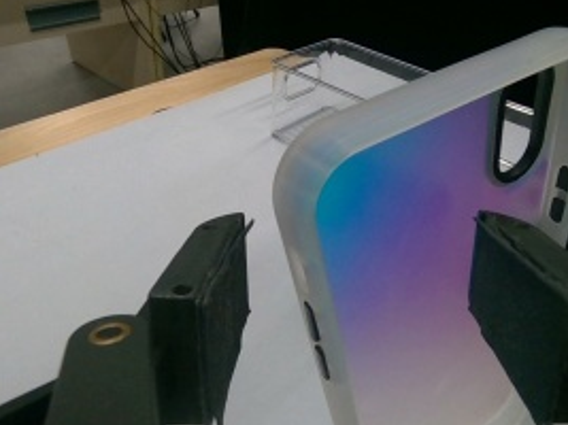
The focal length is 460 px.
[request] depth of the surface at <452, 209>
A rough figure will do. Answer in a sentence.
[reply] It's 10 cm away.
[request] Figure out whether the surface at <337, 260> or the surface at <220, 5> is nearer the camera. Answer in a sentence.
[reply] The closer one is the surface at <337, 260>.
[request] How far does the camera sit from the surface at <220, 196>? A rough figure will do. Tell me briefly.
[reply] About 37 cm from the camera.
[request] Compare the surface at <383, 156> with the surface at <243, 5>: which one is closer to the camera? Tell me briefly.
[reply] Looks like the surface at <383, 156>.
